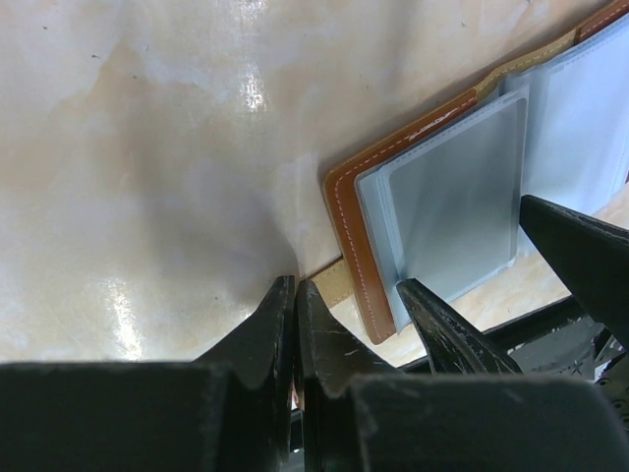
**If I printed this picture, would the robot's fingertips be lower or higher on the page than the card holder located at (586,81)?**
The robot's fingertips are lower in the picture.

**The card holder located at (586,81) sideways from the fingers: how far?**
It comes to 4.1 inches to the right.

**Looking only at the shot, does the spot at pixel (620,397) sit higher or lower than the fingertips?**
The spot at pixel (620,397) is lower in the shot.

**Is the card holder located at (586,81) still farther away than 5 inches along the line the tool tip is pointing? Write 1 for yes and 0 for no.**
0

